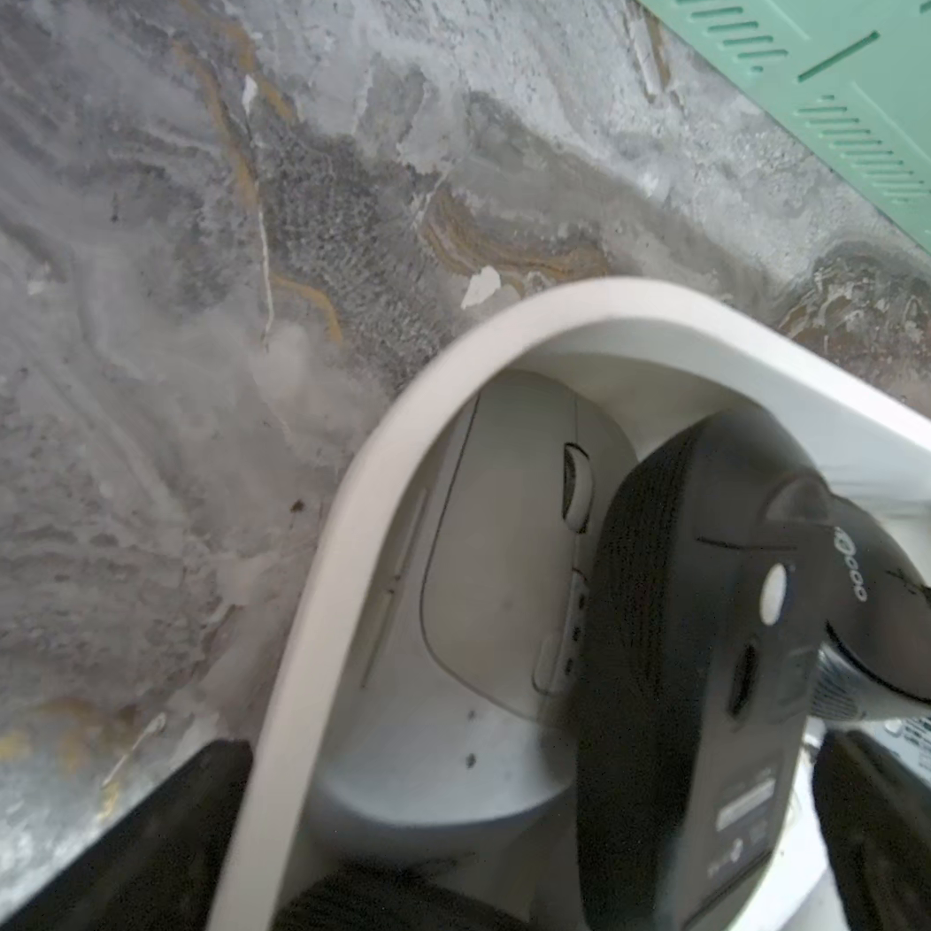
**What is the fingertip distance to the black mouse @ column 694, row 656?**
About 2.9 cm from the black mouse @ column 694, row 656.

